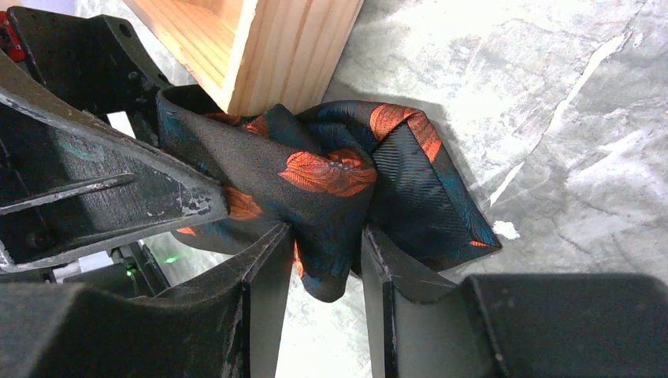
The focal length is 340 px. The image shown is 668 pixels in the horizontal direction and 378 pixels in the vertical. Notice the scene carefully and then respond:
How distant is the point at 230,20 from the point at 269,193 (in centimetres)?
12.2

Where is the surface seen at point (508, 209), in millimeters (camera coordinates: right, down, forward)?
(56, 7, 114)

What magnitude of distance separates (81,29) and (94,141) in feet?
0.313

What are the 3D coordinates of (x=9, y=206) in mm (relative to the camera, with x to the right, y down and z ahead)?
(-118, 7, 121)

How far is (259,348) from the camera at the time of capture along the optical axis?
0.087 meters

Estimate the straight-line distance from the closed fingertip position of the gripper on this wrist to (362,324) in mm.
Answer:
55

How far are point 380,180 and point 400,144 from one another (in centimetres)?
1.7

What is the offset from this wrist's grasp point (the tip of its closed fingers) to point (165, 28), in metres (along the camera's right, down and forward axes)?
(-0.074, -0.092, 0.006)

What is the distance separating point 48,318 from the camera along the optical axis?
1.22 inches

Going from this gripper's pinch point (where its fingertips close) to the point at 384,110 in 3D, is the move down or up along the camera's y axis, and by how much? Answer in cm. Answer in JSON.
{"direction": "up", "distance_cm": 4.8}

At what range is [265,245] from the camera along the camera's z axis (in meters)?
0.110

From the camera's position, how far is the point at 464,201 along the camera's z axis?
12.0 cm

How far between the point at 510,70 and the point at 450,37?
24 millimetres

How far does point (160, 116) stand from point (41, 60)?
0.063 meters

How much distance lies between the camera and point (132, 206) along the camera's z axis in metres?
0.132

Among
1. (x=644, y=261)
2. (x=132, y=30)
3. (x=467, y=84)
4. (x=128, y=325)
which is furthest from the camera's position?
(x=132, y=30)

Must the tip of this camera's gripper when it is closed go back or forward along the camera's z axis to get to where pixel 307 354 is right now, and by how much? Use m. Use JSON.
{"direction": "forward", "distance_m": 0.052}

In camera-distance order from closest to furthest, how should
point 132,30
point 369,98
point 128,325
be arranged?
point 128,325 → point 369,98 → point 132,30

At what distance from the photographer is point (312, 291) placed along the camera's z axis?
151 millimetres

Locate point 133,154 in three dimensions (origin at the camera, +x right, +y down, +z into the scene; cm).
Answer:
(-7.6, -1.2, 12.5)

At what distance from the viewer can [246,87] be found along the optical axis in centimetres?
12.8

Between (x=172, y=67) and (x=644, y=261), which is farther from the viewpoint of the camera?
(x=172, y=67)

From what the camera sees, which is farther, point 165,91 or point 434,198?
point 165,91

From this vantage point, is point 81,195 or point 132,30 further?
point 132,30

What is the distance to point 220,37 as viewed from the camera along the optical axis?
0.580 ft

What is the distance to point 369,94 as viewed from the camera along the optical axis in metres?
0.143

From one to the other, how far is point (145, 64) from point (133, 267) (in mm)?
251
